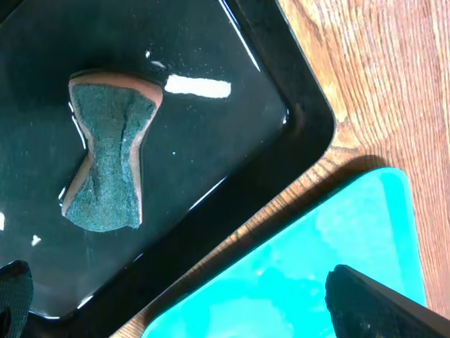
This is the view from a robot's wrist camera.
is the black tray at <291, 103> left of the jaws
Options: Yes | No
No
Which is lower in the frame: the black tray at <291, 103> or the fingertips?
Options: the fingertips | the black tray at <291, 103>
the fingertips
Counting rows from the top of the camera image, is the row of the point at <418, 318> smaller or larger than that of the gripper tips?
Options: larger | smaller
larger
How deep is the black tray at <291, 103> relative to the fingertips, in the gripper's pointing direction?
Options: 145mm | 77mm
145mm
